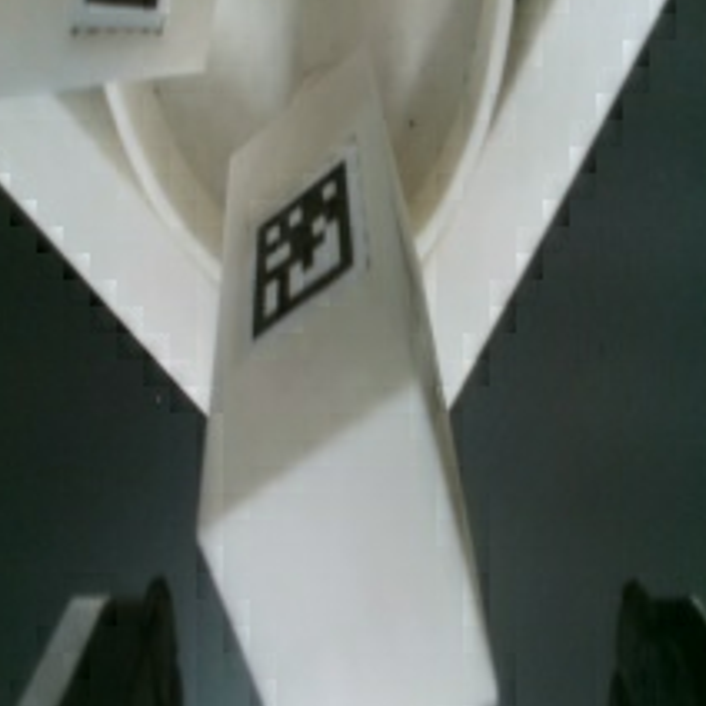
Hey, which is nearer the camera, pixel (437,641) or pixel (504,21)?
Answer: pixel (437,641)
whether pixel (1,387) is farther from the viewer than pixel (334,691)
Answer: yes
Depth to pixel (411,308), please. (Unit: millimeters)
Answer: approx. 85 millimetres
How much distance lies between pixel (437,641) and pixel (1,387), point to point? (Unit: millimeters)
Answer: approx. 168 millimetres
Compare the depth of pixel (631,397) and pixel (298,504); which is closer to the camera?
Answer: pixel (298,504)
